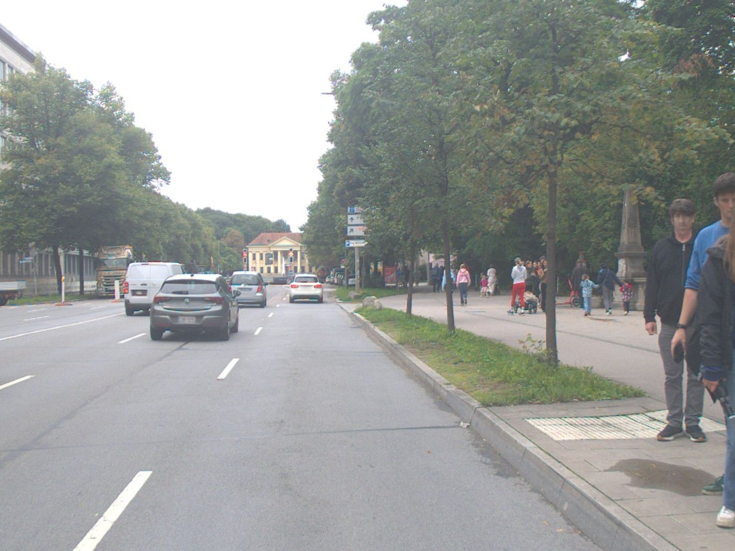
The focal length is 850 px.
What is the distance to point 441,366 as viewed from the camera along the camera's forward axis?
12.2m

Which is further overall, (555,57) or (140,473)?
(555,57)

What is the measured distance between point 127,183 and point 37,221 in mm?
16209

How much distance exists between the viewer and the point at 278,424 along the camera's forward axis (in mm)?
8489

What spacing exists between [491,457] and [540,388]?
2033 mm

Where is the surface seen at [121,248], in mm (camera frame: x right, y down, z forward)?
(-18585, -1968, 63376)

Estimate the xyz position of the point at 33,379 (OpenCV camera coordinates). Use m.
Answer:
(-4.62, 1.37, 11.55)

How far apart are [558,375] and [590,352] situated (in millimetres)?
3736

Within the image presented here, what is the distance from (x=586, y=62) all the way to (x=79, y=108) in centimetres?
5715

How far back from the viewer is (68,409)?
30.1ft

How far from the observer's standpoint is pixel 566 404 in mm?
8493

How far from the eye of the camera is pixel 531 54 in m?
9.99

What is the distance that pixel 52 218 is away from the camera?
58617 mm

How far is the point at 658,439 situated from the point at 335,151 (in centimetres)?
5738

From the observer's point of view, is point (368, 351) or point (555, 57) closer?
point (555, 57)

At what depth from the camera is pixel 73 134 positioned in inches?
2667

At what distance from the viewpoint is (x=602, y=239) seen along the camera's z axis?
30.9 meters

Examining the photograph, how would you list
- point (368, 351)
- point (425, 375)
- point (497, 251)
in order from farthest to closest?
point (497, 251) → point (368, 351) → point (425, 375)

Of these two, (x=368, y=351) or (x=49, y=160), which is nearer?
(x=368, y=351)

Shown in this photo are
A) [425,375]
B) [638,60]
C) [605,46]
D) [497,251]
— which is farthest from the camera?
[497,251]

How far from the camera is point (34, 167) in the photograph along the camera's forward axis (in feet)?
191

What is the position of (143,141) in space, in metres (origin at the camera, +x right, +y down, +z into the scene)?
(-20.69, -11.83, 77.53)

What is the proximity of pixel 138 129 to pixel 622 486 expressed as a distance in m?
73.5
